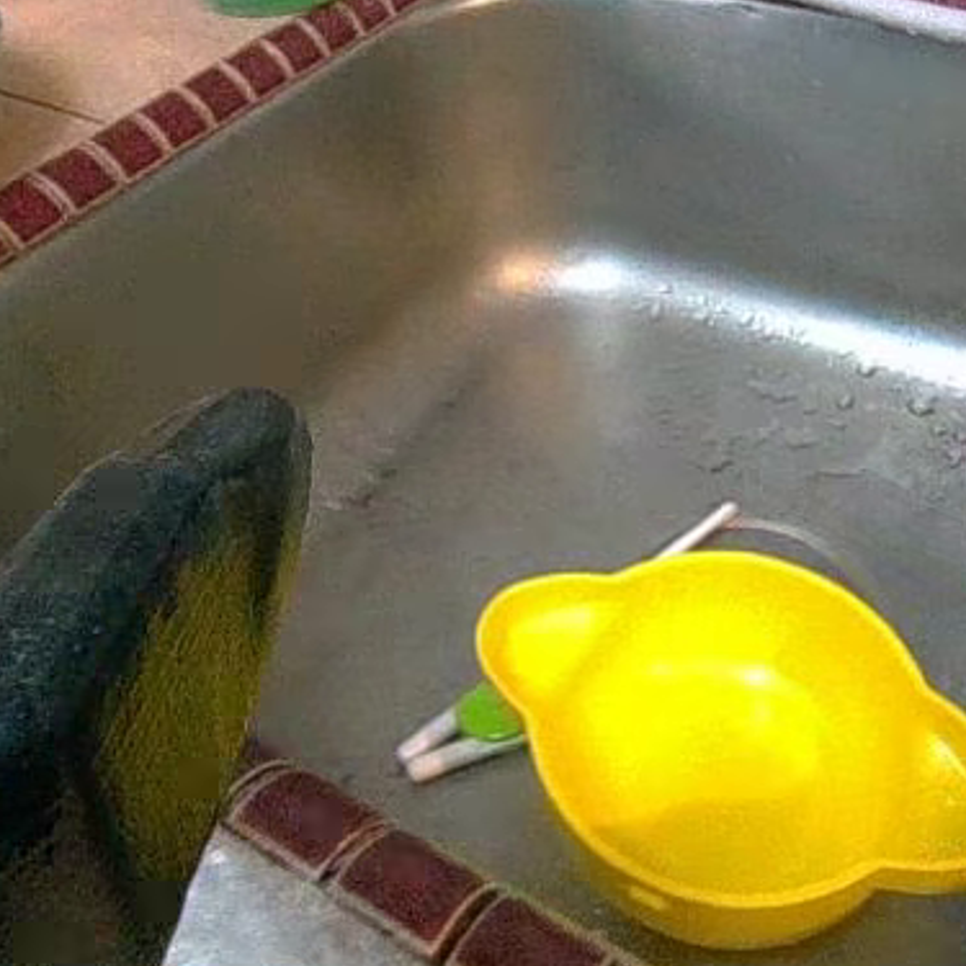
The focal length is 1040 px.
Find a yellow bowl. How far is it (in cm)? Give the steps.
Location: (743, 738)
Edges: (695, 551), (819, 931)
Apparent size = sqrt((819 - 695)^2 + (931 - 551)^2) = 400 px
True size: about 10.0 cm
Distance from the camera = focal length * true size / apparent size = 1040 * 10.0 / 400 = 26.0 cm
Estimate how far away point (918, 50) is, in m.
0.344
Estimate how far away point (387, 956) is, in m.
0.121
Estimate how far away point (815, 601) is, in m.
0.294
